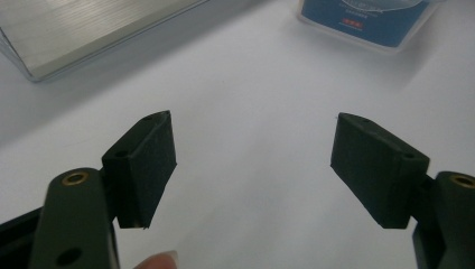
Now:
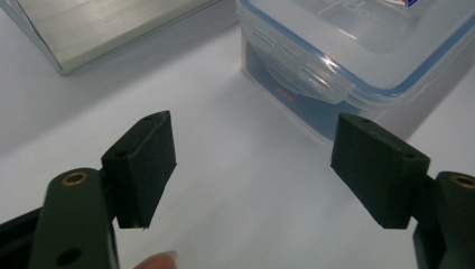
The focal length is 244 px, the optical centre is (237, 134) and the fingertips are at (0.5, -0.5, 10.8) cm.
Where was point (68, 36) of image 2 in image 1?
[39, 42]
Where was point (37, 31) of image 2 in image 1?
[6, 37]
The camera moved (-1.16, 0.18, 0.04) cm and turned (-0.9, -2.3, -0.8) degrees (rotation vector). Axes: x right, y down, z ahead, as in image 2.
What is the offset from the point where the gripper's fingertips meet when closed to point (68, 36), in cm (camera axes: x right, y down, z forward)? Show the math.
In image 1: (39, 42)
Lens distortion: small
With the camera's turn undone = (39, 42) rotated by (0.9, 2.3, 0.8) degrees = (55, 38)
Shift in x = 55 - 68 = -13 px
Pixels from centre = 55 - 237 = -182 px
Depth = (focal length × move right - pixels from centre × move ahead) / shift = (244 × (-1.16) - (-182) × 0.04) / (-13) = (-283.04 - (-7.28)) / (-13) = -275.76 / (-13) = 21.2 cm
Right of the camera = (x - centre x) × depth / focal length = (68 - 237) × 21.2 / 244 = -14.7 cm
Down from the camera = (y - centre y) × depth / focal length = (36 - 134) × 21.2 / 244 = -8.5 cm
Offset = (right, down, depth) - fingertips = (-14.7, -8.5, 21.2) - (0.5, -0.5, 10.8) = (-15.2, -8.0, 10.4) cm
Between the fingers? no
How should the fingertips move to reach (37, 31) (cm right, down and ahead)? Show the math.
In image 1: (6, 37)
Lens distortion: small
With the camera's turn undone = (6, 37) rotated by (0.9, 2.3, 0.8) degrees = (24, 33)
Shift in x = 24 - 37 = -13 px
Pixels from centre = 24 - 237 = -213 px
Depth = (focal length × move right - pixels from centre × move ahead) / shift = (244 × (-1.16) - (-213) × 0.04) / (-13) = (-283.04 - (-8.52)) / (-13) = -274.52 / (-13) = 21.1 cm
Right of the camera ≈ -17.5 cm
Down from the camera ≈ -9.0 cm
Offset = (right, down, depth) - fingertips = (-17.5, -9.0, 21.1) - (0.5, -0.5, 10.8) = (-18.0, -8.5, 10.3) cm
Between the fingers? no
